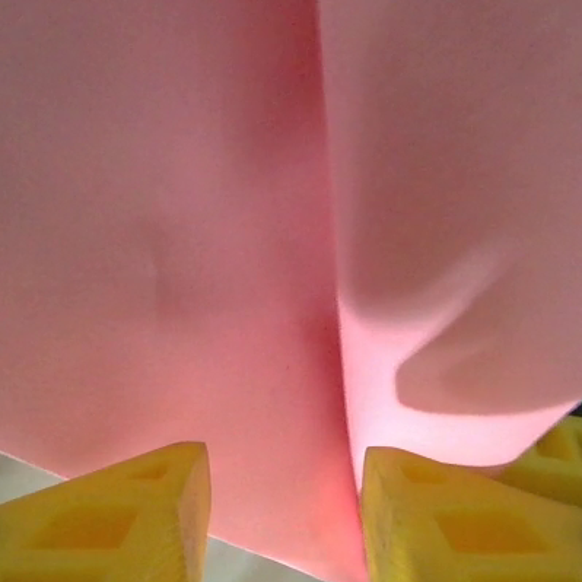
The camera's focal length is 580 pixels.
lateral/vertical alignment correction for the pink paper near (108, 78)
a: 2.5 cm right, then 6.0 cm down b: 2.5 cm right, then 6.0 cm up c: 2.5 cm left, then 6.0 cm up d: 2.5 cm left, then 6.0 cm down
c
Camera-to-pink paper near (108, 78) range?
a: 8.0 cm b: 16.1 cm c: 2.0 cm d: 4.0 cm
a
